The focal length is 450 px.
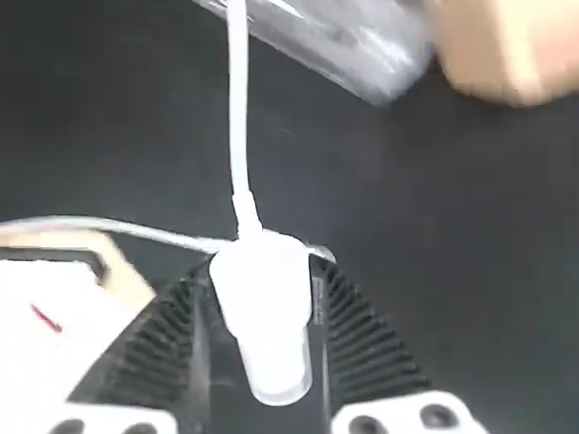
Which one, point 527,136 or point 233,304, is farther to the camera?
point 527,136

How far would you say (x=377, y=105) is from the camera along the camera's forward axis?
19.9 cm

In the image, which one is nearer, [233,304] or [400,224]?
[233,304]

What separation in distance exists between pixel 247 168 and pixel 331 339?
0.388ft

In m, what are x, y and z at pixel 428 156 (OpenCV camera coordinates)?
(0.065, -0.028, 0.211)

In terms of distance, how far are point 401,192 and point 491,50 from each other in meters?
0.08

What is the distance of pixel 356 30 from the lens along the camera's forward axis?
0.19 m

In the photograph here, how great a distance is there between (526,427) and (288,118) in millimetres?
243

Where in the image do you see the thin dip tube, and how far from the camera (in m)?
(237, 108), 0.191 m

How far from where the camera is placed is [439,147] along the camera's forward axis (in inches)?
8.28

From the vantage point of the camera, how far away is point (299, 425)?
0.839 feet

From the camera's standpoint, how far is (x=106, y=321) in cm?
21.5

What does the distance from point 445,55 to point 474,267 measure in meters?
0.11

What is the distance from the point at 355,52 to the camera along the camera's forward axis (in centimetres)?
19.0

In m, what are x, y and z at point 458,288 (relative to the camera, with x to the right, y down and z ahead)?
(0.089, 0.038, 0.240)

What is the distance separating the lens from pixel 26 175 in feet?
0.62

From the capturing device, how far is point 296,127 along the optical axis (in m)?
0.20
